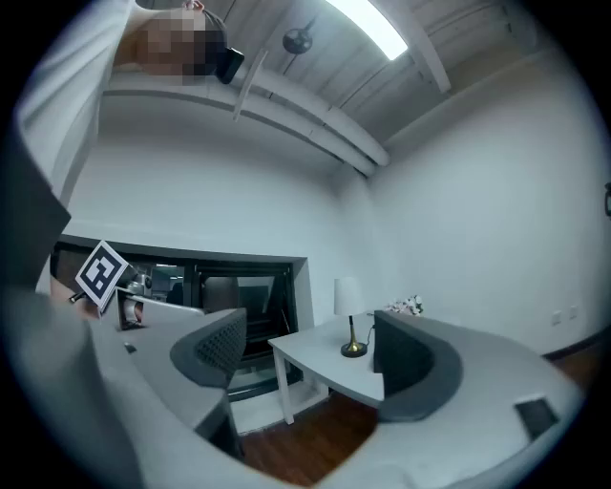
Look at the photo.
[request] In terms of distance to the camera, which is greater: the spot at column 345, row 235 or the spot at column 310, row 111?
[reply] The spot at column 345, row 235
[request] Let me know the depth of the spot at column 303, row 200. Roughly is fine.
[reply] ~5 ft
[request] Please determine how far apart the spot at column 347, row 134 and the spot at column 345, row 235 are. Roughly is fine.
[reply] ~4 ft
